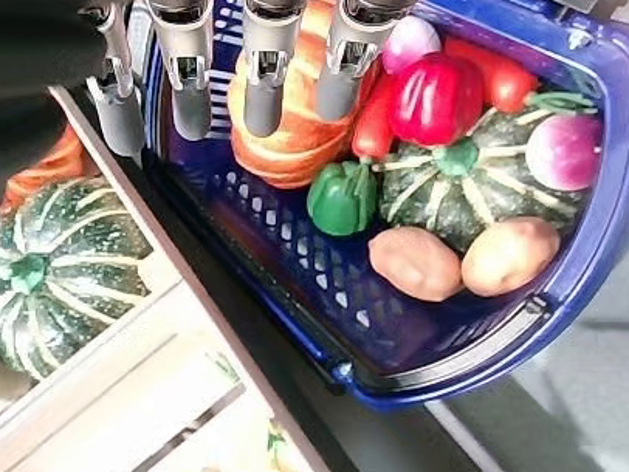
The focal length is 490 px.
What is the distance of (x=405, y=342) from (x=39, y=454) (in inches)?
14.80

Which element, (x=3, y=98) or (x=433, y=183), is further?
(x=433, y=183)

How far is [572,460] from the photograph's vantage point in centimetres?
67.2

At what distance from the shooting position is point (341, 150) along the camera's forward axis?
566mm

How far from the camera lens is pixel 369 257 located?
1.766 ft

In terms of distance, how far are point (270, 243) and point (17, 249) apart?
0.839ft

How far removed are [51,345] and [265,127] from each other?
1.152 ft

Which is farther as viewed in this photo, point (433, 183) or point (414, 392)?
point (433, 183)

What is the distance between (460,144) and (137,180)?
1.108 feet

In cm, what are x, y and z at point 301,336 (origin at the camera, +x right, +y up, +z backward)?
(-1.1, -9.0, -43.2)

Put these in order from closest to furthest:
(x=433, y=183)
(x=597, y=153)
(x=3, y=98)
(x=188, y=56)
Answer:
(x=3, y=98) → (x=188, y=56) → (x=597, y=153) → (x=433, y=183)

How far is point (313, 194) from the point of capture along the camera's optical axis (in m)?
0.57

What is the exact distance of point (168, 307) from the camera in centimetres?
40.8

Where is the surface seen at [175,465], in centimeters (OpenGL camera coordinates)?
(-13.9, -23.5, -47.7)

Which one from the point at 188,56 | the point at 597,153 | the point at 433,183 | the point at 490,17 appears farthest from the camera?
the point at 433,183

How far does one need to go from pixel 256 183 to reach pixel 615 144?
375 mm

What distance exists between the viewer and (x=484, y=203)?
520mm

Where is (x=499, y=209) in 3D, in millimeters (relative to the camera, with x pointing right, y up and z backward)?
(175, 23, -514)

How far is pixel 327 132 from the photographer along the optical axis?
1.737 ft

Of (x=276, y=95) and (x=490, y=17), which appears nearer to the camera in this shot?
(x=276, y=95)

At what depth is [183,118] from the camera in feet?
0.56

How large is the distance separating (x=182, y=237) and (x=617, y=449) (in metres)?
0.57

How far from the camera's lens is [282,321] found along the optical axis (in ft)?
1.45
